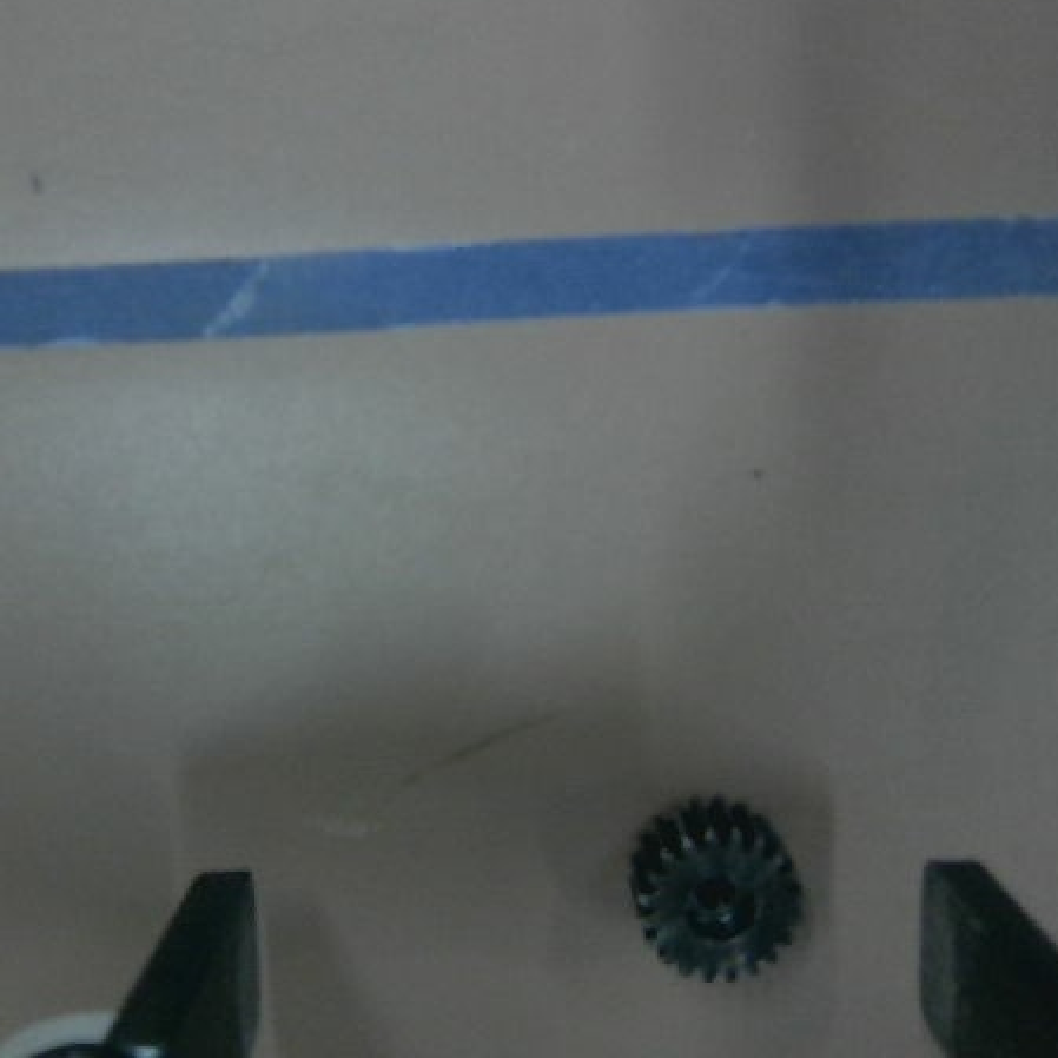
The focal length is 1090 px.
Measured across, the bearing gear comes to 2.2 centimeters.
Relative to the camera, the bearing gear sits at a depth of 14.7 centimeters.
